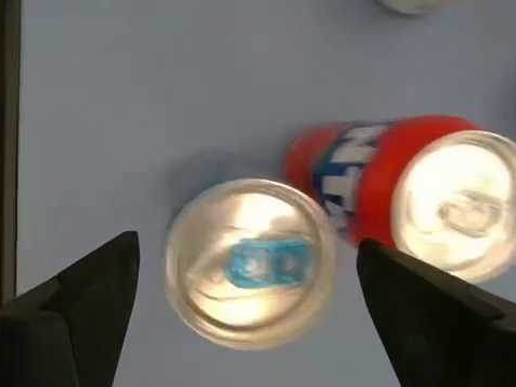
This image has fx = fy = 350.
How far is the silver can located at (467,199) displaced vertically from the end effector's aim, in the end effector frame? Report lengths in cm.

up by 1.4 centimeters

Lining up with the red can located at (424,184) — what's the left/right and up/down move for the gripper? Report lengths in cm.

right by 5.6 centimeters / up by 1.9 centimeters

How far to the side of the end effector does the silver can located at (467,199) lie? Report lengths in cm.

right by 7.2 centimeters

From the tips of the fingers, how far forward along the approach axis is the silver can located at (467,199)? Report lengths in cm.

roughly 1.3 centimeters

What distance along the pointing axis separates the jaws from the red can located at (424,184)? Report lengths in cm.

roughly 1.2 centimeters

